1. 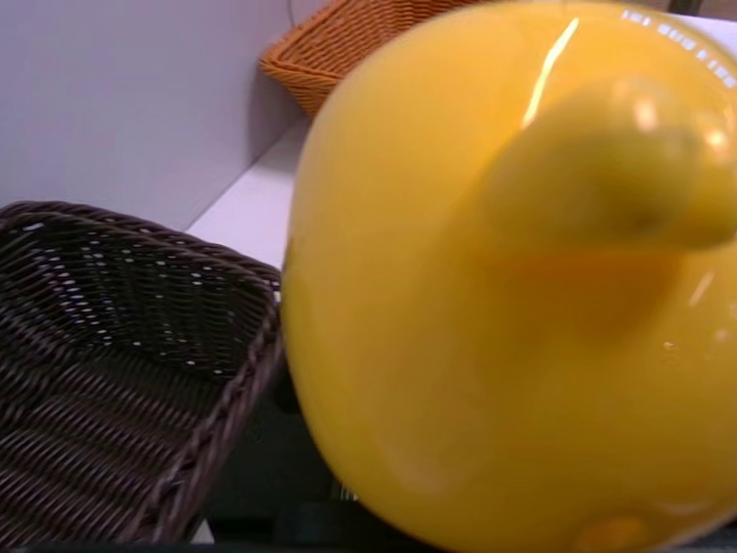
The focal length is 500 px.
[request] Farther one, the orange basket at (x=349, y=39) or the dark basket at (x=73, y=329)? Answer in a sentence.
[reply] In terms of distance to the camera, between the orange basket at (x=349, y=39) and the dark basket at (x=73, y=329) the larger belongs to the orange basket.
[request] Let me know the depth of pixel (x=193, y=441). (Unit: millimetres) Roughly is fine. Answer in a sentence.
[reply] From the lens, pixel (x=193, y=441) is about 201mm away.
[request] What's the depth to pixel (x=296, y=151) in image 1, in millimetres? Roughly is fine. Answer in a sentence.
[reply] The camera is separated from pixel (x=296, y=151) in image 1 by 501mm.
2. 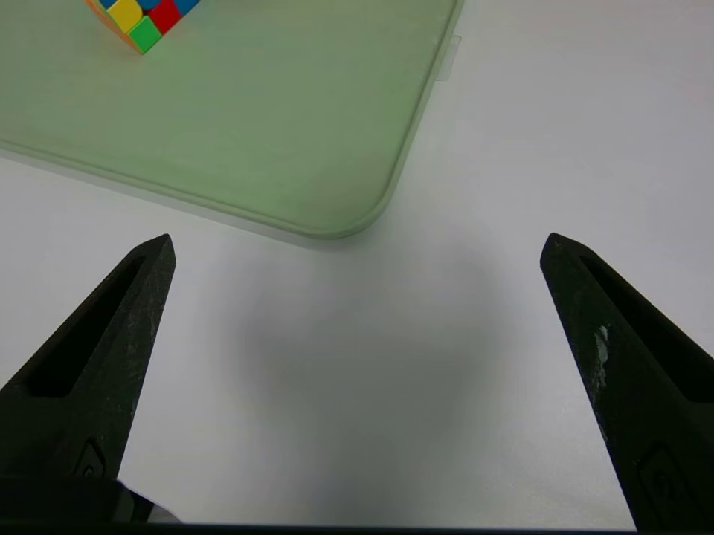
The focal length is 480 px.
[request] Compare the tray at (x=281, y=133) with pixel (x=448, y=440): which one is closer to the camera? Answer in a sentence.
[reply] In this photo, of the tray at (x=281, y=133) and pixel (x=448, y=440), the one closer to the camera is pixel (x=448, y=440).
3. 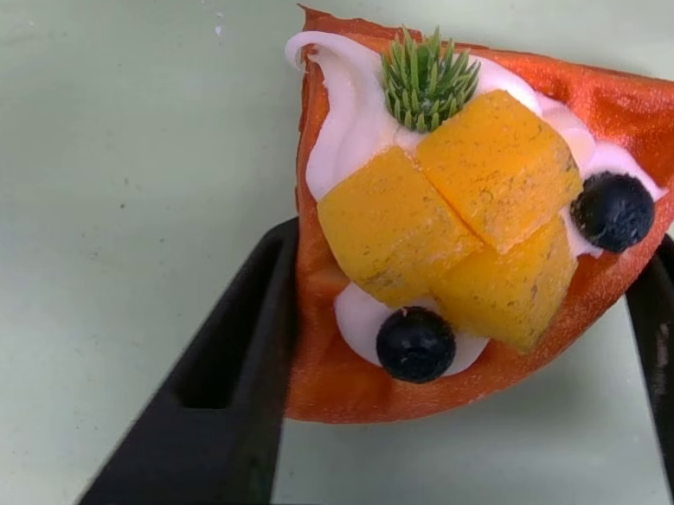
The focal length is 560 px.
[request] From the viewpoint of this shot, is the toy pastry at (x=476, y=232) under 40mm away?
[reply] no
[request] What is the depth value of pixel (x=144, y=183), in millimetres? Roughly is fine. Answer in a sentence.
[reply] The image puts pixel (x=144, y=183) at a depth of 154mm.
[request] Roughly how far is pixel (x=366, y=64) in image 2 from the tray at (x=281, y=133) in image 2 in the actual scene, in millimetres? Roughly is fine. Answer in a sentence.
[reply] The Euclidean distance from pixel (x=366, y=64) in image 2 to the tray at (x=281, y=133) in image 2 measures 61mm.
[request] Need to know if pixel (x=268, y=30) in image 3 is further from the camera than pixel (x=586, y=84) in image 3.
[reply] yes
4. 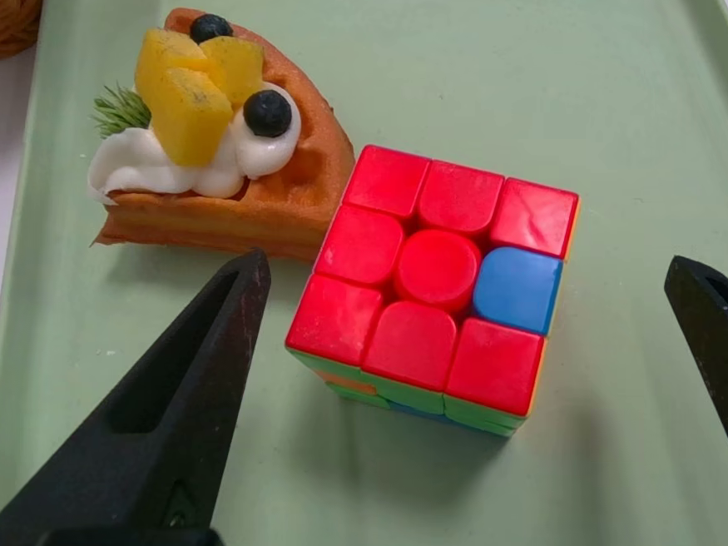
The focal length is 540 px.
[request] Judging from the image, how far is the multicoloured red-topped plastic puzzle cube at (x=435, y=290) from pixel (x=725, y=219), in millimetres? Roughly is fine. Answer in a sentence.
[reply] The multicoloured red-topped plastic puzzle cube at (x=435, y=290) and pixel (x=725, y=219) sit about 122mm from each other.
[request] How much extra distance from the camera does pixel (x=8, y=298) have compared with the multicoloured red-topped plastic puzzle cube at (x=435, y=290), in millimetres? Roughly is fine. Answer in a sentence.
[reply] Taking the multicoloured red-topped plastic puzzle cube at (x=435, y=290) as the reference, pixel (x=8, y=298) is farther away by 72mm.
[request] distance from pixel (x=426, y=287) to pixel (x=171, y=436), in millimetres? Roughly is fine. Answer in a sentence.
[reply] The estimated distance from pixel (x=171, y=436) to pixel (x=426, y=287) is 63mm.
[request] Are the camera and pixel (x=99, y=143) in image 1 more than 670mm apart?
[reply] no
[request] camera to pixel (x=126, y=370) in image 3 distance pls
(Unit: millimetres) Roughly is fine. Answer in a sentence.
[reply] Along the camera's viewing axis, pixel (x=126, y=370) in image 3 is 160mm out.
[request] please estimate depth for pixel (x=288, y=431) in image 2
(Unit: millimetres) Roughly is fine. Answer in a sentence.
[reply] In camera coordinates, pixel (x=288, y=431) in image 2 has a depth of 216mm.
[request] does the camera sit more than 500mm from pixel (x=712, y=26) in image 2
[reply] no
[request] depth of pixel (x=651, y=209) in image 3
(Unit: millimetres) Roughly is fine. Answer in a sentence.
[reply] From the lens, pixel (x=651, y=209) in image 3 is about 82mm away.
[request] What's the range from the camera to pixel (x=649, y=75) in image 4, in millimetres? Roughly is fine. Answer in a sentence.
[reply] The image puts pixel (x=649, y=75) in image 4 at a depth of 199mm.
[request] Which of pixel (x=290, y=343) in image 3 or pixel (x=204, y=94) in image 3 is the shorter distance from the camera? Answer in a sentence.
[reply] Comparing pixel (x=290, y=343) in image 3 and pixel (x=204, y=94) in image 3, the smaller distance from the camera belongs to pixel (x=290, y=343) in image 3.
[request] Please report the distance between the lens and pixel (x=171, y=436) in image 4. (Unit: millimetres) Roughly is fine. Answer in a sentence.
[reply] From the lens, pixel (x=171, y=436) in image 4 is about 77mm away.
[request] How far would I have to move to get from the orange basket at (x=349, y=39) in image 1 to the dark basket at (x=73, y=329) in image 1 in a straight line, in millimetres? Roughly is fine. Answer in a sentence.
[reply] The distance separating the orange basket at (x=349, y=39) in image 1 and the dark basket at (x=73, y=329) in image 1 is roughly 401mm.
